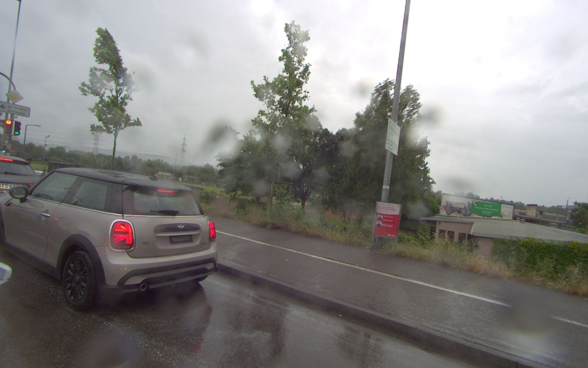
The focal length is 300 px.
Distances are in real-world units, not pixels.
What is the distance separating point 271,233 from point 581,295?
690 centimetres

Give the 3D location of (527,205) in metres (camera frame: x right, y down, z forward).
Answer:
(42.60, 2.27, 55.38)

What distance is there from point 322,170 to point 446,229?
1609cm

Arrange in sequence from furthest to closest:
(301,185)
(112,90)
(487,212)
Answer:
(487,212), (301,185), (112,90)

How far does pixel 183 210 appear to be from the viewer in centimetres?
388

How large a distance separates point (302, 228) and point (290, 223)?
46 centimetres

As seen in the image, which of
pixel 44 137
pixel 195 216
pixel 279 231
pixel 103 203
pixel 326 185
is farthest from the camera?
pixel 326 185

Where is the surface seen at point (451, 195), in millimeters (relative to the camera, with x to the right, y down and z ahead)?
(26478, 496, 51127)

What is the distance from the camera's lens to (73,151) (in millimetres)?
20312

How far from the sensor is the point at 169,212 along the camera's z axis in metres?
3.83

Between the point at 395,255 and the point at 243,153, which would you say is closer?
the point at 395,255

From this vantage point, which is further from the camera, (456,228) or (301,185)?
(301,185)

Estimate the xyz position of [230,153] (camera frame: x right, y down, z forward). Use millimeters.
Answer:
(-9695, -5531, 45004)

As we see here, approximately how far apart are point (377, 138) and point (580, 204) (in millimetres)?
70352

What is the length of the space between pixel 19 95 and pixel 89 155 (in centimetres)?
484

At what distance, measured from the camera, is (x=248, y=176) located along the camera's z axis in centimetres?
4308

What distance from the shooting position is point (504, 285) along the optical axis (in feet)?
19.7

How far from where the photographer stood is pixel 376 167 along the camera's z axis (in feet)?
109

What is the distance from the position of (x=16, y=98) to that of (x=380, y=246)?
22.8m

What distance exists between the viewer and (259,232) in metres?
8.63

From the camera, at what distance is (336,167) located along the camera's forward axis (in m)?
43.4

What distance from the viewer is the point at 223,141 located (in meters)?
44.6

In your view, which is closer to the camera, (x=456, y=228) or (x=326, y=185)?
(x=456, y=228)
